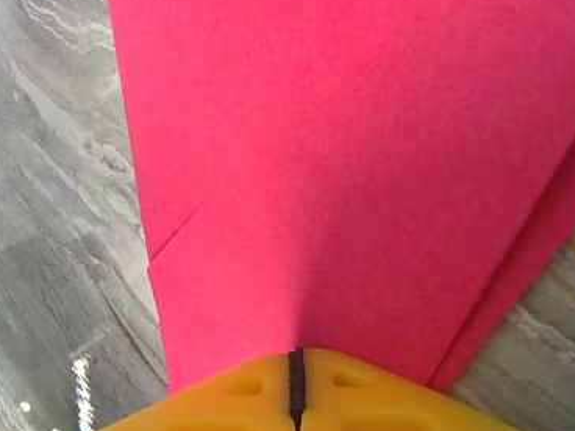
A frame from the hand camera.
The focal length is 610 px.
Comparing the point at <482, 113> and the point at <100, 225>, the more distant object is the point at <100, 225>.
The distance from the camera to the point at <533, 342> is 2.7 inches.
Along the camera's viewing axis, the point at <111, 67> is 4.1 inches out.
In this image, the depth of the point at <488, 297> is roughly 2.8 inches.
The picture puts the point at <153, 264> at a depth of 4.6 inches.
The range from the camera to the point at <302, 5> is 2.8 inches.
